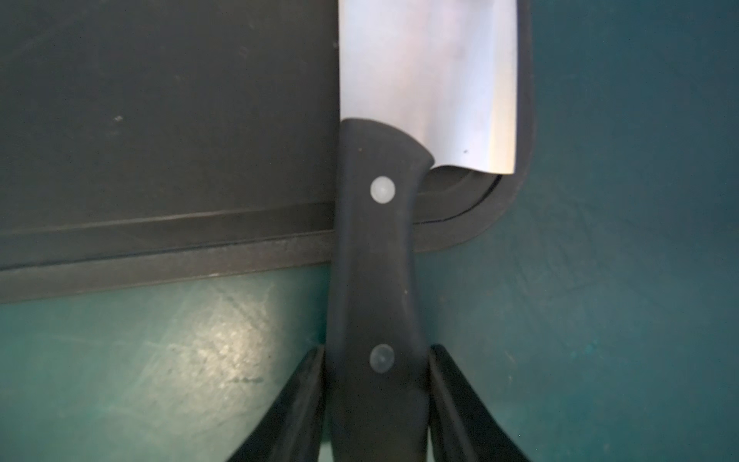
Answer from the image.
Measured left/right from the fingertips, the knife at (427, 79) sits 0.022 m right.
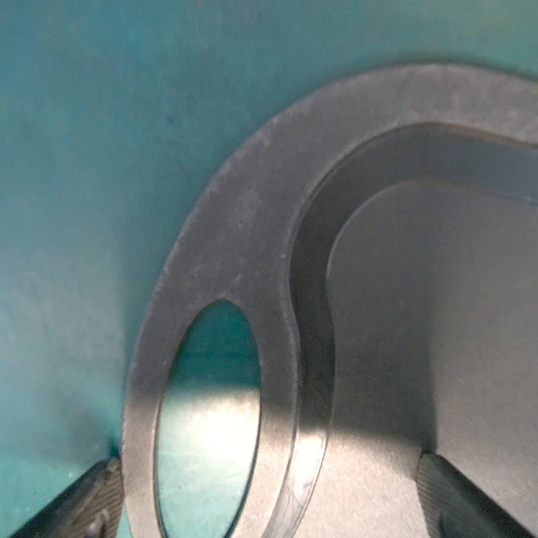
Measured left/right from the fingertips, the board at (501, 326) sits 0.060 m right.
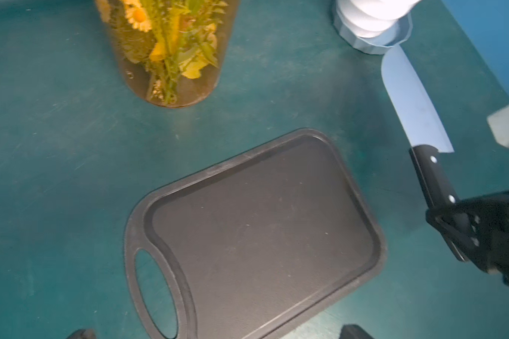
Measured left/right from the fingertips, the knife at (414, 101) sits 0.251 m right.
